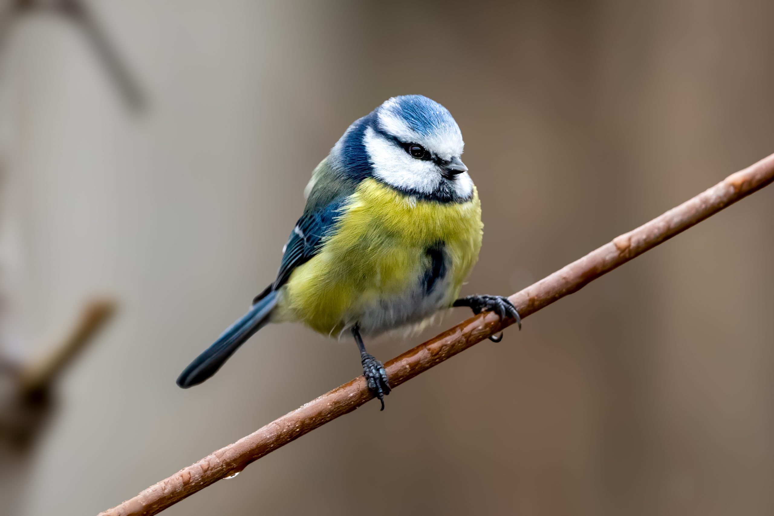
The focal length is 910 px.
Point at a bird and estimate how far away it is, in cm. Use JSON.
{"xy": [374, 239], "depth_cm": 22.5}
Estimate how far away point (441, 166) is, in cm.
22.4
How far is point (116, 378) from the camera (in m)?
0.316
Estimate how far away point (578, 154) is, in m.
0.324
